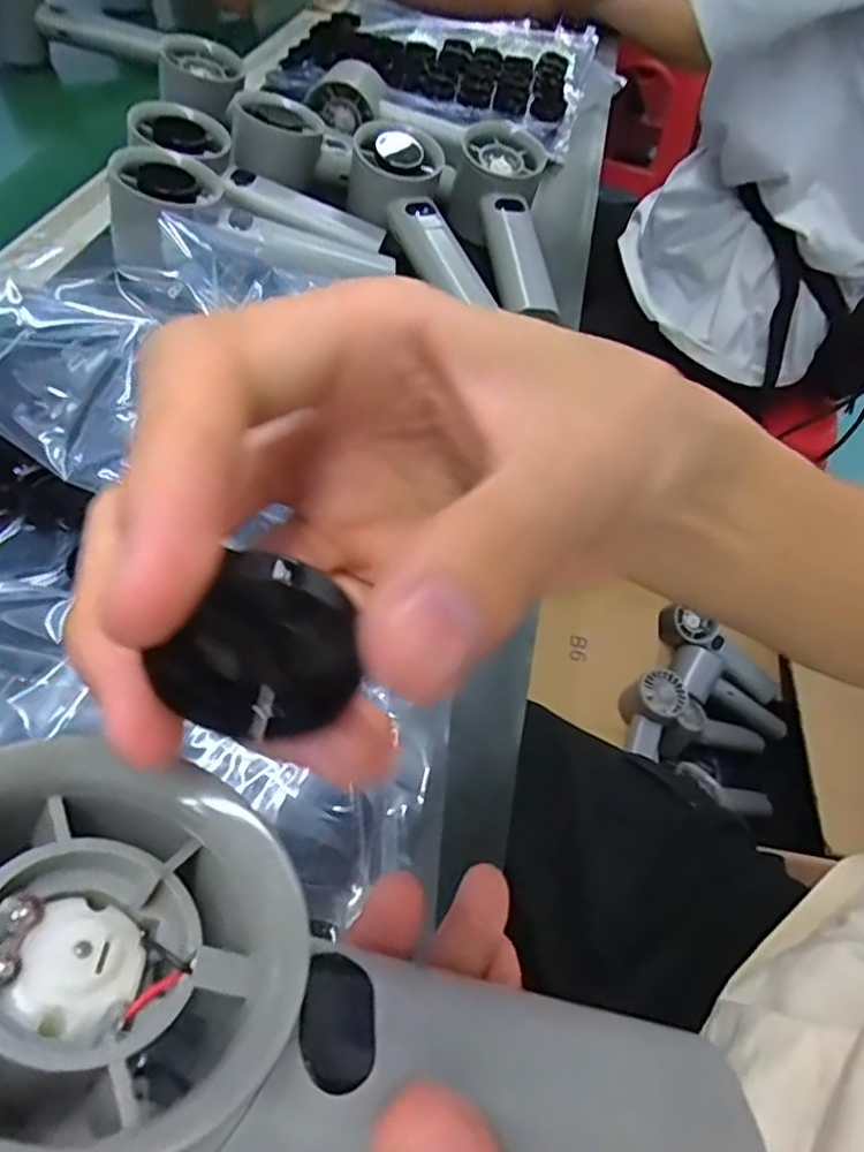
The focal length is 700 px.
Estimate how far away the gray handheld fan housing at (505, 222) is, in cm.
46.1
